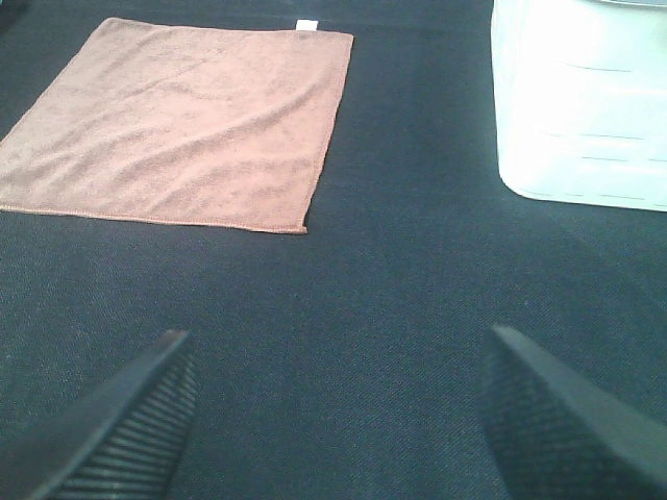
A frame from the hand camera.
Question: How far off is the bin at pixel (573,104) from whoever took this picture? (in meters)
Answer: The depth is 0.382 meters.

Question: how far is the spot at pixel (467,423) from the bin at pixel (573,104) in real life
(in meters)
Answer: That's roughly 0.238 meters.

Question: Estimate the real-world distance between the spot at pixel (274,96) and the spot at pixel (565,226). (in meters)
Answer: 0.327 meters or so.

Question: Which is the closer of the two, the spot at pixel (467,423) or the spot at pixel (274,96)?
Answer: I'd say the spot at pixel (467,423).

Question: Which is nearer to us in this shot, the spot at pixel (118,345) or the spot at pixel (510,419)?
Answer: The spot at pixel (510,419).

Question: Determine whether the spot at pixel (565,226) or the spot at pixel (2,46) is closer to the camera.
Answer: The spot at pixel (565,226), it seems.

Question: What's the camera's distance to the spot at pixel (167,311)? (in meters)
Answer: It's about 0.408 meters away.

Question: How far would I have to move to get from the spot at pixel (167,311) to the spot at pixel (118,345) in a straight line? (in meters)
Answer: Best guess: 0.041 meters.

